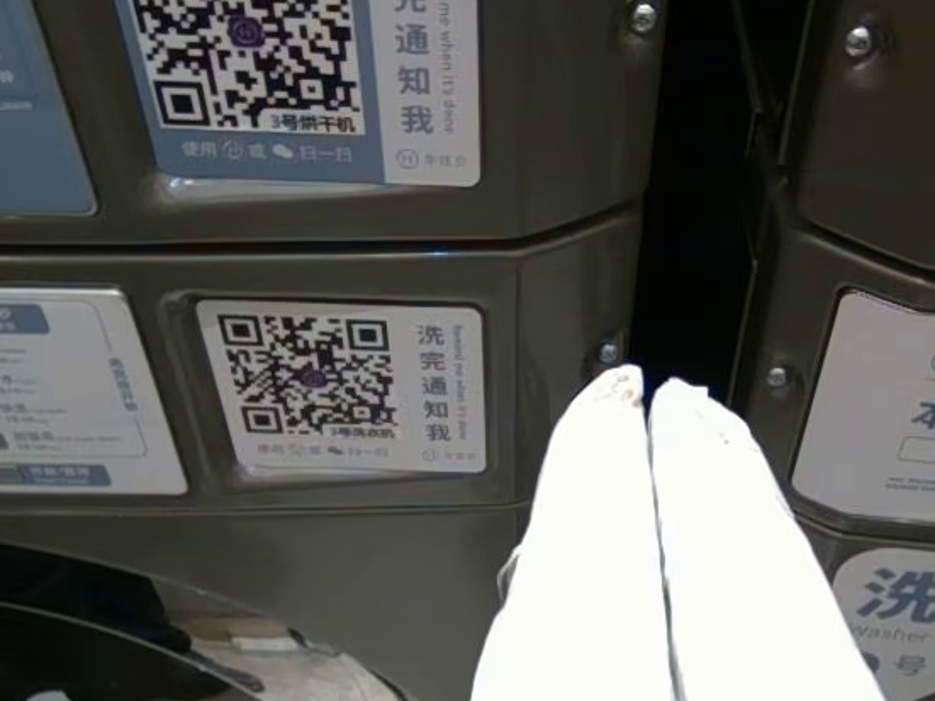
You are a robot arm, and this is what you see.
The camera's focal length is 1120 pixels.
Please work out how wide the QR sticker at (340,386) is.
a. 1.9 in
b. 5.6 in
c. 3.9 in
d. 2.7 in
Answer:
c
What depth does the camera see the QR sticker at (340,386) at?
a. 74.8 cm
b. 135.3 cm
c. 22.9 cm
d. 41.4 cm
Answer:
d
